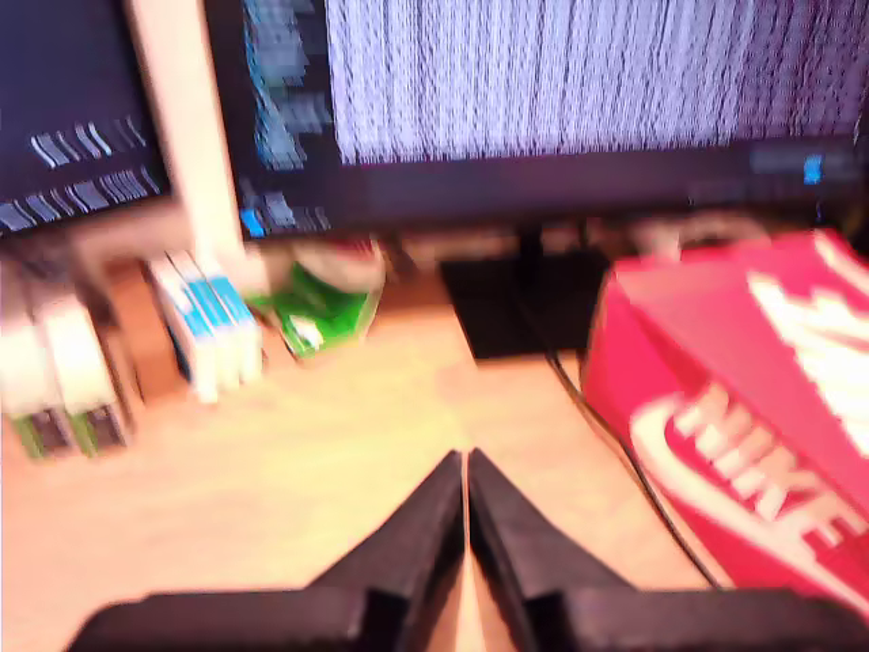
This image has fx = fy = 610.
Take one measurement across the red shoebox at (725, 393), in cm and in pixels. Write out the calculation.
True size ≈ 24.0 cm
Opposite edges: (725, 250), (725, 571)
Size in pixels = 571 - 250 = 321 px
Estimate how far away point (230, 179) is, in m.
0.448
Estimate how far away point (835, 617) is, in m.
0.054
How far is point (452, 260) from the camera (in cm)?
68.3
